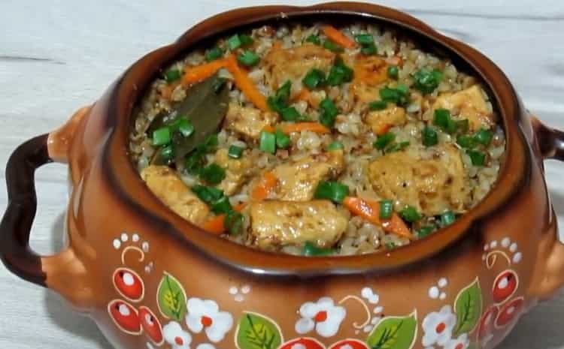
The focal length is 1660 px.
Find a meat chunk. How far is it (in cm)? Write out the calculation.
Position in the image: (423, 180)
Edges: (368, 172), (468, 186)
Apparent span = √((468 - 368)² + (186 - 172)²) = 101 px
True span ≈ 4.3 cm
Depth = focal length × true span / apparent span = 1660 × 4.3 / 101 = 70.7 cm
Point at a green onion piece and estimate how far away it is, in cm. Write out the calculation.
Position in the image: (332, 191)
Edges: (315, 190), (348, 192)
Apparent span = √((348 - 315)² + (192 - 190)²) = 33 px
True span ≈ 1.4 cm
Depth = focal length × true span / apparent span = 1660 × 1.4 / 33 = 70.4 cm
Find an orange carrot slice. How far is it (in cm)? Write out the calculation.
Position in the image: (374, 215)
Edges: (344, 198), (414, 236)
Apparent span = √((414 - 344)² + (236 - 198)²) = 80 px
True span ≈ 3.4 cm
Depth = focal length × true span / apparent span = 1660 × 3.4 / 80 = 70.5 cm
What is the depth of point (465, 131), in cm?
74.9
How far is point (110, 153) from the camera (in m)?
0.708
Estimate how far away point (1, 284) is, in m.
0.832
